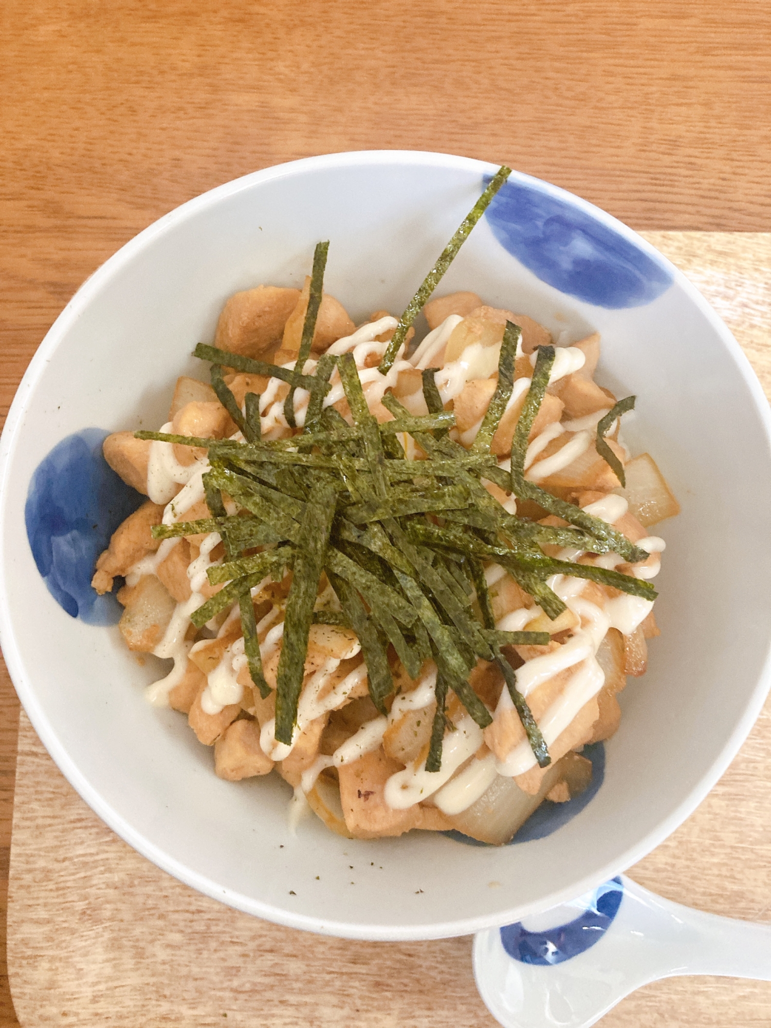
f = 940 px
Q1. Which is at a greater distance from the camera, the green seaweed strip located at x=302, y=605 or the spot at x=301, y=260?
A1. spot at x=301, y=260

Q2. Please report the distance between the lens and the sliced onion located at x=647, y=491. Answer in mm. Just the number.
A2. 209

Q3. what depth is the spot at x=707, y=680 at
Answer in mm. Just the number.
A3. 194

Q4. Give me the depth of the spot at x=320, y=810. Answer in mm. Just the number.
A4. 202

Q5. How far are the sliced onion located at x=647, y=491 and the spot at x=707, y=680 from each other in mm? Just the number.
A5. 43

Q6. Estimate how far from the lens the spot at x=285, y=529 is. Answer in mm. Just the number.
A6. 189

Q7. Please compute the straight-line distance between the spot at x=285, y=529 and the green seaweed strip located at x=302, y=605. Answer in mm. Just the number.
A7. 16

